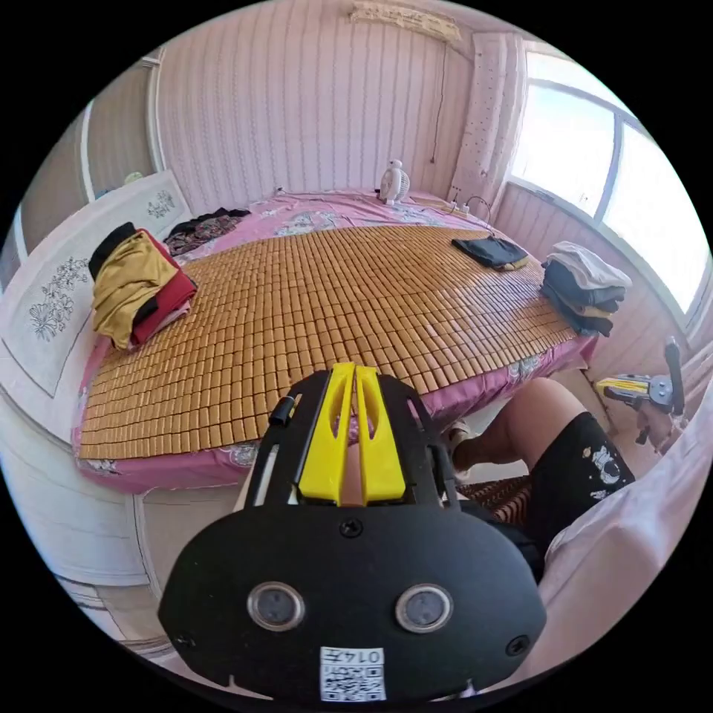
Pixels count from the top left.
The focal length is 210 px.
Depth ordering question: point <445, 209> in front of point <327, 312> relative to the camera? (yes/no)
No
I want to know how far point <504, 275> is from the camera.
74.5 centimeters
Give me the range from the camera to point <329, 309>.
54.7 centimeters
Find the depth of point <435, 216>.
117.9 centimeters
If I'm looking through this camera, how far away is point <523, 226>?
133.3 centimeters
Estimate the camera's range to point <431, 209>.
128.2 centimeters
